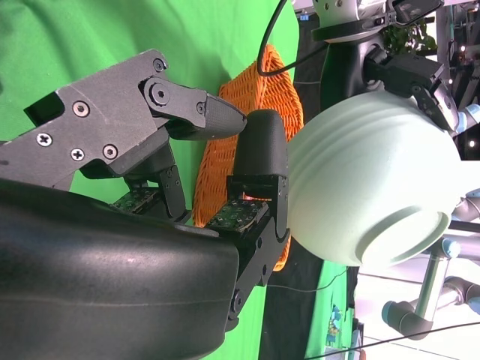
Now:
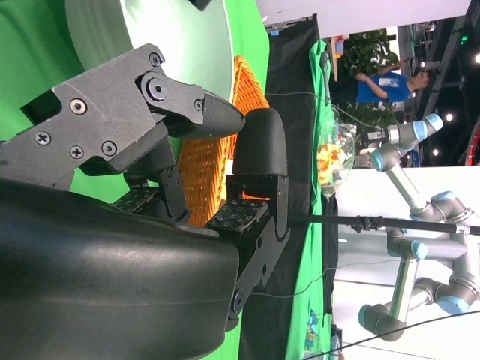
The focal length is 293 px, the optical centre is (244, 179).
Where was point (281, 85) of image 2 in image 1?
[310, 73]
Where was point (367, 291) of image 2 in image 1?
[392, 287]
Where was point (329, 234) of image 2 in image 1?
hidden
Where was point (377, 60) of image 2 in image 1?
[412, 44]
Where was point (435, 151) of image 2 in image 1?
[471, 142]
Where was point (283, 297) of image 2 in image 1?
[306, 291]
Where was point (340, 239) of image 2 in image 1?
hidden
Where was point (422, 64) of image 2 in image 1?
[462, 48]
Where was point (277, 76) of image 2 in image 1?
[306, 63]
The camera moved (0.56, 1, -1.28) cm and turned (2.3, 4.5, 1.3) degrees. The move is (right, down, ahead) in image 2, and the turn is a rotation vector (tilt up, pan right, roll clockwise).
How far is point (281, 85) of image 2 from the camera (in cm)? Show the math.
In image 1: (310, 73)
Lens distortion: small
Corrected for the turn = (310, 73) rotated by (-2.3, -4.5, -1.3) degrees = (283, 86)
Disparity in x = 283 - 281 = 2 px, too small to triangulate
Estimated depth ≈ 113.3 cm
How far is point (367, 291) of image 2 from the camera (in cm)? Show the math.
In image 1: (392, 287)
Lens distortion: small
Corrected for the turn = (392, 287) rotated by (-2.3, -4.5, -1.3) degrees = (369, 293)
Disparity in x = 369 - 367 = 2 px, too small to triangulate
Estimated depth ≈ 177.1 cm
